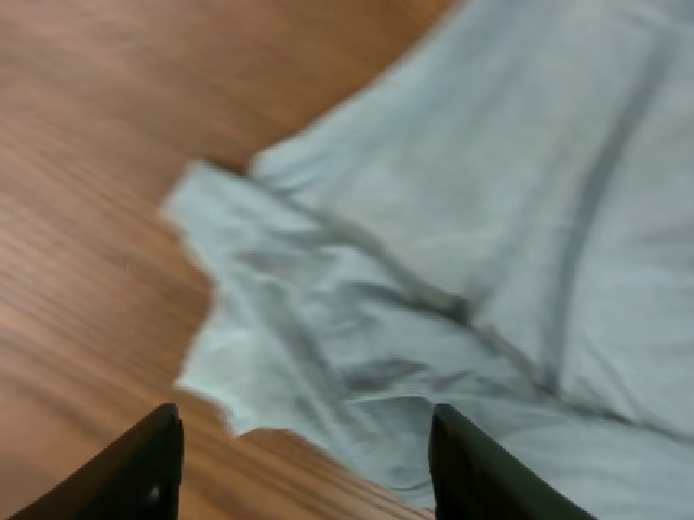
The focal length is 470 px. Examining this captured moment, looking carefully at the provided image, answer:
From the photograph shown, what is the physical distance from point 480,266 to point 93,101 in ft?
0.603

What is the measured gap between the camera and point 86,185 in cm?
18.5

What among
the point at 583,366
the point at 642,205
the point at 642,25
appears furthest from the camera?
the point at 583,366

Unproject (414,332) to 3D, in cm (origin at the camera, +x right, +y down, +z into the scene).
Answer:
(3.3, 3.6, 23.6)

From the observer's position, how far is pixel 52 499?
0.056m

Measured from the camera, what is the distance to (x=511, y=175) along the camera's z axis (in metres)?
0.217

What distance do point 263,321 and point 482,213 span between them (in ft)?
0.371

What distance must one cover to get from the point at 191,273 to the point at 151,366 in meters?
0.052

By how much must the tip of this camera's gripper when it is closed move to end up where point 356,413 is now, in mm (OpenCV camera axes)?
(13, 47, 152)

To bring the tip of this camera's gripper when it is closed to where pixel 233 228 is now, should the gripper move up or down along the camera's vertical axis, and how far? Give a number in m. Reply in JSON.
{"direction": "up", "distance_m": 0.048}

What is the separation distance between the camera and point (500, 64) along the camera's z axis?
200 mm

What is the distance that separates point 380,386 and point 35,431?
17.4cm

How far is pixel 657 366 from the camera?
27.2 centimetres

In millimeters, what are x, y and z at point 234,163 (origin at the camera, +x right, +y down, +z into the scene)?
(-47, -40, 193)

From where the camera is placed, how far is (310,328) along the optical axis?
22.5cm

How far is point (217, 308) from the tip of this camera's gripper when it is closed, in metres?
0.130

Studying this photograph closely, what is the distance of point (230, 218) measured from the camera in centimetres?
20.0

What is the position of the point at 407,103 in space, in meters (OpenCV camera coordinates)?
(0.025, -0.065, 0.198)

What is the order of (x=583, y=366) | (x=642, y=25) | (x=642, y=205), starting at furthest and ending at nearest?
(x=583, y=366)
(x=642, y=205)
(x=642, y=25)

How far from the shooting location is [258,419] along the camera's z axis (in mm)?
238

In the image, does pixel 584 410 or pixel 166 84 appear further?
pixel 584 410

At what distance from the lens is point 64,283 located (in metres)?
0.197

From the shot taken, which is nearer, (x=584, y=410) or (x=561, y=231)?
(x=561, y=231)

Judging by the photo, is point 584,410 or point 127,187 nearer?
point 127,187

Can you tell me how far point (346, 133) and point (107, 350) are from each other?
5.79 inches

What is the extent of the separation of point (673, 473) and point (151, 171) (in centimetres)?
34.9

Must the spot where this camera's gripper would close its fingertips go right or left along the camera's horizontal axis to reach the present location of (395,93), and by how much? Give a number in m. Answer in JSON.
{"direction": "right", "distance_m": 0.028}
